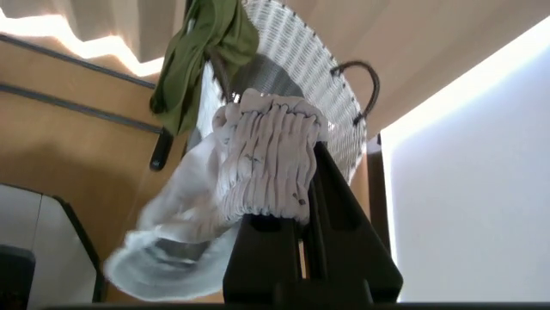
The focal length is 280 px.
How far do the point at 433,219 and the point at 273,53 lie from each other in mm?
689

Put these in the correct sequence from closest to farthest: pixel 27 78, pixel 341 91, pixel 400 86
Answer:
1. pixel 341 91
2. pixel 27 78
3. pixel 400 86

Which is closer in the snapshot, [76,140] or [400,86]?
[76,140]

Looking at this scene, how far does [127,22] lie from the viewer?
858 mm

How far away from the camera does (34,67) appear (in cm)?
77.1

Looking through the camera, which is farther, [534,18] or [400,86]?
[400,86]

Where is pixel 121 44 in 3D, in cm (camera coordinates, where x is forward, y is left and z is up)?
(89.1, 48.9, 36.1)

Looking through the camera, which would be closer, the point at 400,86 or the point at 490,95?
the point at 490,95

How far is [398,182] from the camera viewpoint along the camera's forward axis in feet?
3.340

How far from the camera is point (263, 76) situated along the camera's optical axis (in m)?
0.787

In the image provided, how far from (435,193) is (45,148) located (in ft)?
3.671

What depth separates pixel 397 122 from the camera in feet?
3.570

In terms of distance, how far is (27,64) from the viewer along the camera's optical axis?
76.9 centimetres

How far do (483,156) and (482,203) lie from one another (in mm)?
130

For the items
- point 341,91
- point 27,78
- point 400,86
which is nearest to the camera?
point 341,91

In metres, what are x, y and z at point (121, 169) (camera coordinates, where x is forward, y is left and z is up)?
(0.763, 0.417, -0.036)

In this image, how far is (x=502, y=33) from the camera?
2.488 feet

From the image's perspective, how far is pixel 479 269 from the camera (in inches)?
27.86

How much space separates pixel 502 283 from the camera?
2.163 feet

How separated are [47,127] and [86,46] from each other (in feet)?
0.947

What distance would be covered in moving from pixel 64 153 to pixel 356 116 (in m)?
0.742

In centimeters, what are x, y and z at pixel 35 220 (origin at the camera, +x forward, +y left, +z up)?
(45.9, 39.6, -10.6)

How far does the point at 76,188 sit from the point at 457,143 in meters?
1.079
